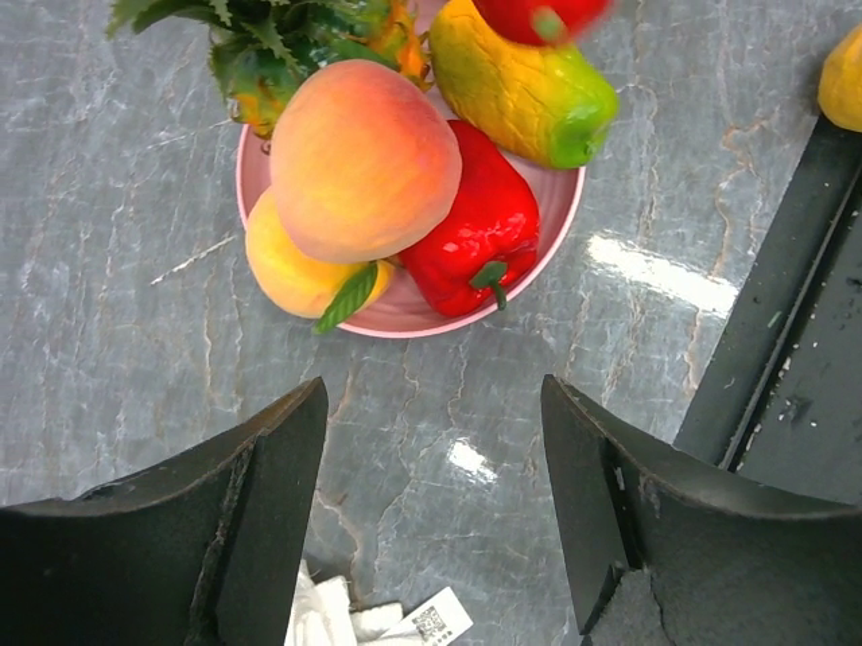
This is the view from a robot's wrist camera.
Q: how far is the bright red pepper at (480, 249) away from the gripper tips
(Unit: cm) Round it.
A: About 11 centimeters.
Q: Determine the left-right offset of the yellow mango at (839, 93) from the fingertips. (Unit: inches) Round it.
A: 8 inches to the right.
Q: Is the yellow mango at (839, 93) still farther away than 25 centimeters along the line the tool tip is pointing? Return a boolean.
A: False
